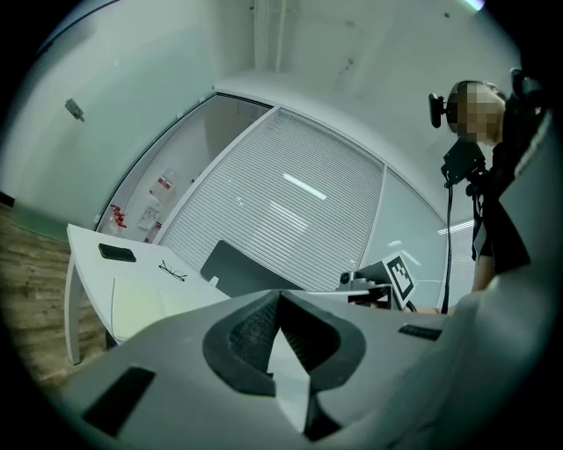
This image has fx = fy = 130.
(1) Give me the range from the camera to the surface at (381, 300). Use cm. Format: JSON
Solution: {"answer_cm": 11.9}
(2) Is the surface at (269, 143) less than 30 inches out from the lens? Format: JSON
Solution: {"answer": false}
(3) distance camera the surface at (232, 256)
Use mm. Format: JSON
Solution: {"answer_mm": 703}
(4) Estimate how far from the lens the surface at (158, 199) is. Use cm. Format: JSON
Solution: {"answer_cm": 142.1}
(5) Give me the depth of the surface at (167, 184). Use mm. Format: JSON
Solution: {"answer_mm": 1435}
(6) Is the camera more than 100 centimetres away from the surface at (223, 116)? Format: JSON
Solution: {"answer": true}
